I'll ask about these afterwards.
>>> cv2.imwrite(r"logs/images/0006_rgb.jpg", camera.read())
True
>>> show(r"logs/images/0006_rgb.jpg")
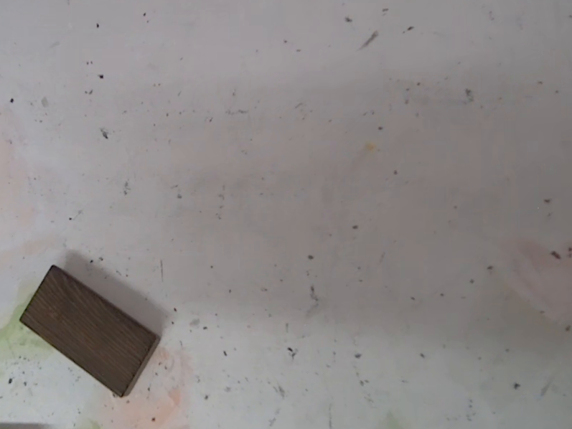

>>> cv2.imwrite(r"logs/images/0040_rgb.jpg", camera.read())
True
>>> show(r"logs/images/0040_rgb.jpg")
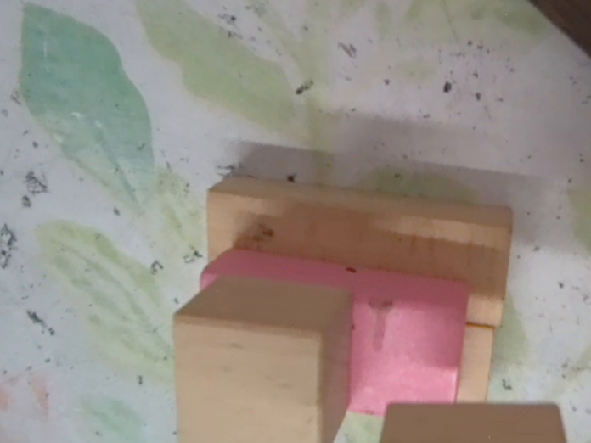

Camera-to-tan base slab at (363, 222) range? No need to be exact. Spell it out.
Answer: fourteen centimetres
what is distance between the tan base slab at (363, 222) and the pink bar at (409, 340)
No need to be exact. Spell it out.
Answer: three centimetres
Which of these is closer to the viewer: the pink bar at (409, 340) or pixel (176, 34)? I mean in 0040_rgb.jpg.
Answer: the pink bar at (409, 340)
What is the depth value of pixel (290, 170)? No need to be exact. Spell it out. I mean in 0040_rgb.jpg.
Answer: sixteen centimetres
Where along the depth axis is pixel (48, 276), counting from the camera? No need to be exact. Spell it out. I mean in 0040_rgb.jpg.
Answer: nineteen centimetres
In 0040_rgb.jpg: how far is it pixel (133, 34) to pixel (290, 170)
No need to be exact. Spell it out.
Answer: five centimetres
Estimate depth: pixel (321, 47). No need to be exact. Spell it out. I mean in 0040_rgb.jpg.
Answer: fifteen centimetres
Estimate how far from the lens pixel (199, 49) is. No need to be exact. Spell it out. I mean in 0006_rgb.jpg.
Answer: twenty-five centimetres
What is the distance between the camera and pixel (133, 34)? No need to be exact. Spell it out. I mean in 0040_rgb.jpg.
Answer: sixteen centimetres
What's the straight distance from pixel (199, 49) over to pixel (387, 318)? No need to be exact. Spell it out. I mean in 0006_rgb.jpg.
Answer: fifteen centimetres
